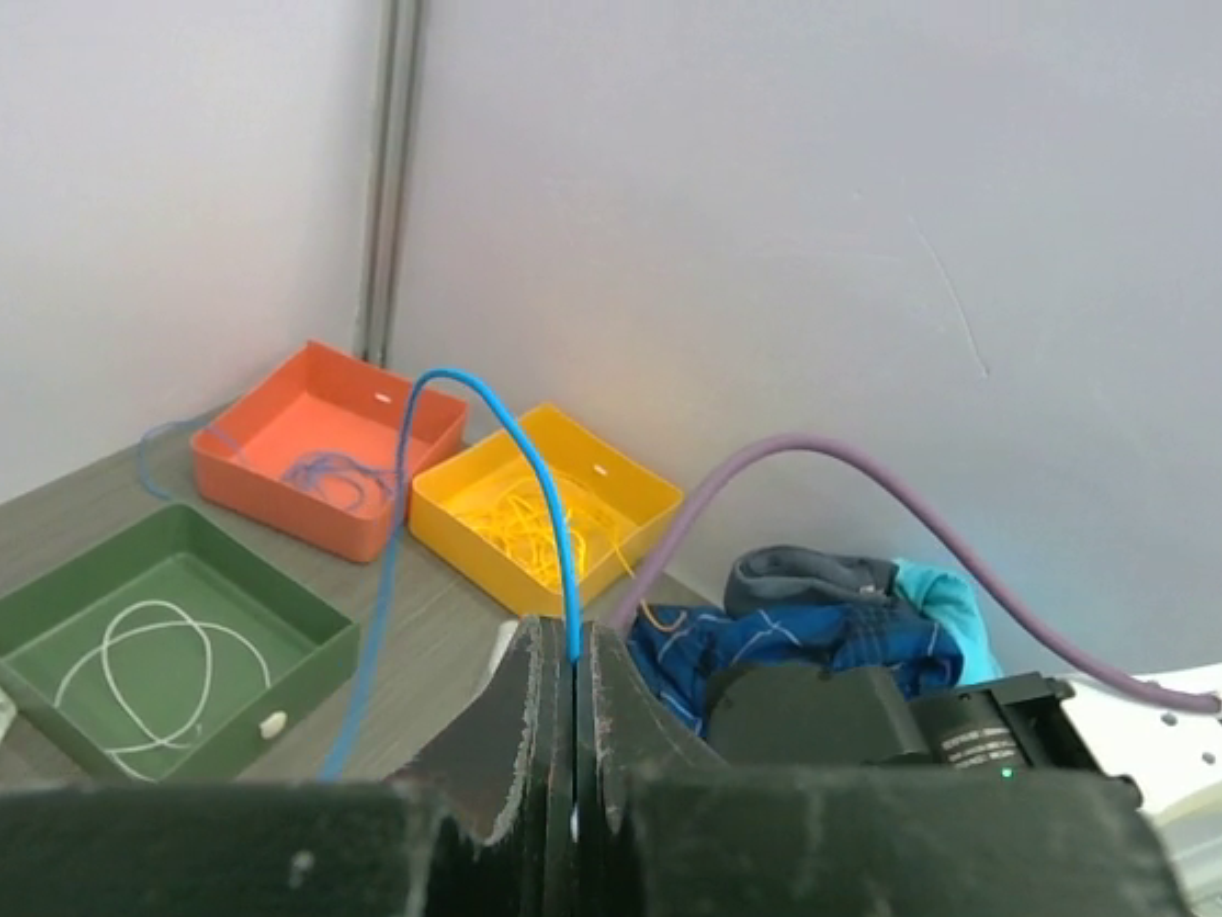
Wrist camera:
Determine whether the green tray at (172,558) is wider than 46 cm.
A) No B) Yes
A
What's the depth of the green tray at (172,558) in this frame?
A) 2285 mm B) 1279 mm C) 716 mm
C
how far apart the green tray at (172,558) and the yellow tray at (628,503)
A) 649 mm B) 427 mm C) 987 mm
B
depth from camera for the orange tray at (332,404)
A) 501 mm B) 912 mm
B
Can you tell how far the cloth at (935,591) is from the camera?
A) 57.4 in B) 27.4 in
B
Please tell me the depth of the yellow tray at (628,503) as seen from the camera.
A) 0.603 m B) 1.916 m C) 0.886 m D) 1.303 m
C
